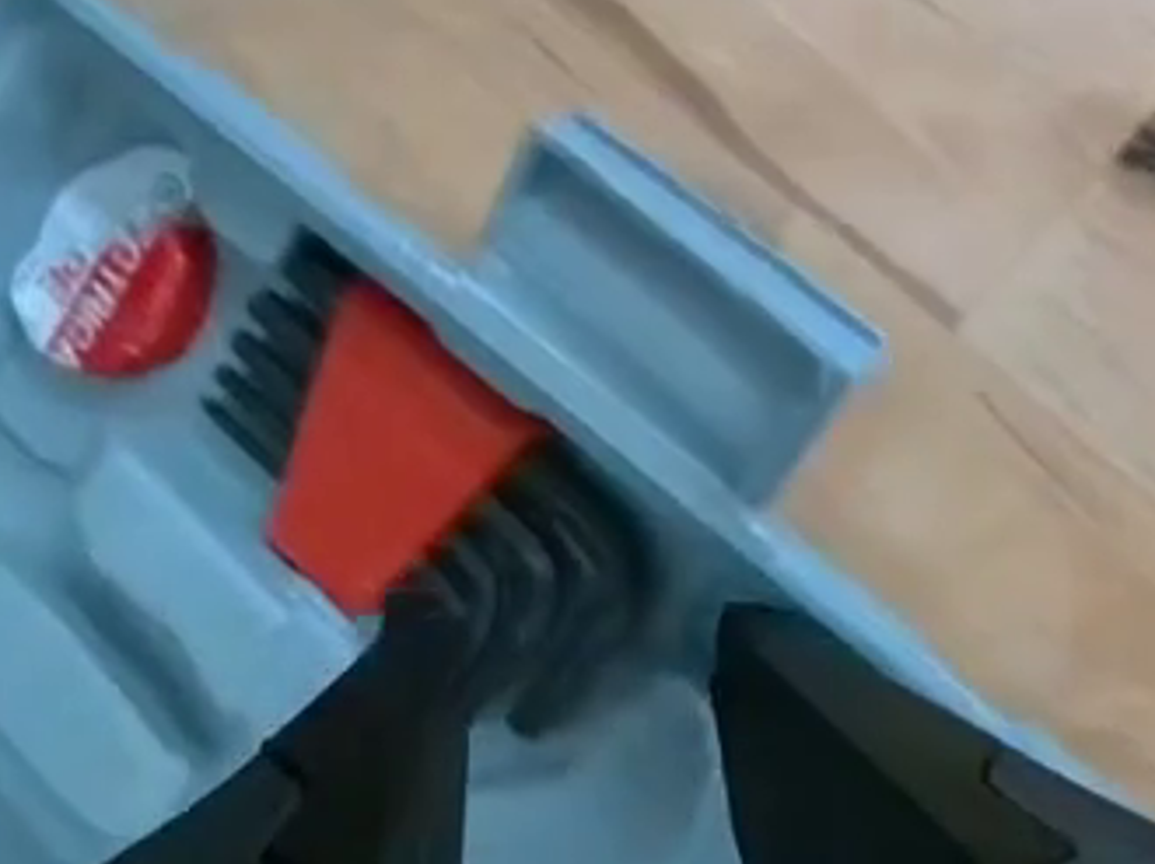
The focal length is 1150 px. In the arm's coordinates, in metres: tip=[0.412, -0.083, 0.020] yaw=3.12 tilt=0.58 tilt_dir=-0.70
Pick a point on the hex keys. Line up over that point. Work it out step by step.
Hex keys: pixel (530, 582)
Where the gripper would land: (686, 628)
Offset right in the image ≈ -0.016 m
Offset up in the image ≈ 0.006 m
Image right, in the arm's axes = (cos(yaw), sin(yaw)) = (cos(3.12), sin(3.12)) = (-1.000, 0.022)
Image up, in the arm's axes = (-sin(yaw), cos(yaw)) = (-0.022, -1.000)
Move = offset right · image right + offset up · image up = -0.016 · (-1.000, 0.022) + 0.006 · (-0.022, -1.000) = (0.016, -0.006) m
New position = tip + move = (0.412, -0.083) + (0.016, -0.006) = (0.428, -0.089) m
Distance to move = √(0.016² + (-0.006)²) = 0.017 m
Lined up already (within 0.02 m)? 0.017 < 0.02, so yes
